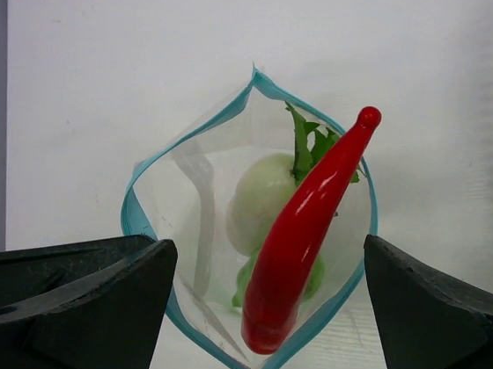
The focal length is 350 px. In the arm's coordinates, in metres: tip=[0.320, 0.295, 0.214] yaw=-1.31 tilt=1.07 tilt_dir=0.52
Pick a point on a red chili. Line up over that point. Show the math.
Red chili: at (298, 234)
Spot straight below the gripper: (364, 248)
Error right in the picture ~ 0.014 m (measured parallel to the ground, though from here the point appears left of the landing spot)
Error up in the picture ~ 0.005 m
Picture right, in the arm's axes = (cos(yaw), sin(yaw)) = (cos(-1.31), sin(-1.31)) = (0.258, -0.966)
Picture up, in the arm's axes = (-sin(yaw), cos(yaw)) = (0.966, 0.258)
Move = error right * picture right + error up * picture up = 0.014 * (0.258, -0.966) + 0.005 * (0.966, 0.258) = (0.008, -0.012) m
Goal = tip + move = (0.320, 0.295) + (0.008, -0.012) = (0.328, 0.283) m
Distance to move = sqrt(0.008**2 + (-0.012)**2) = 0.014 m
Lined up already (within 0.02 m)? 0.014 < 0.02, so yes
